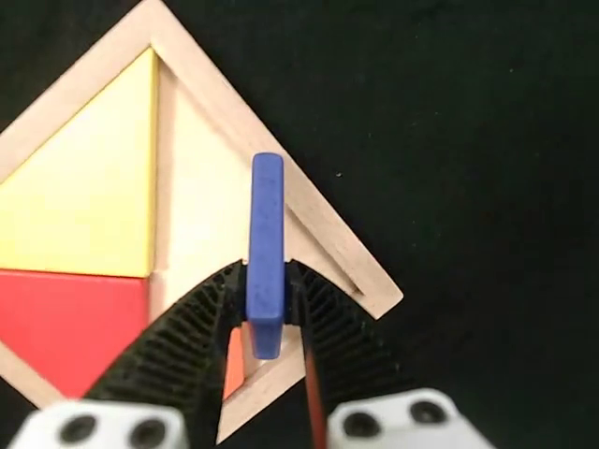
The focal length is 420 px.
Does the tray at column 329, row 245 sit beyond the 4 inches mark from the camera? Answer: Yes
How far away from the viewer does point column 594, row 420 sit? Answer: Around 7.1 inches
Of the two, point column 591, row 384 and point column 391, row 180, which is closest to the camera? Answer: Point column 391, row 180
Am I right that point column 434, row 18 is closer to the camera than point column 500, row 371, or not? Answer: Yes
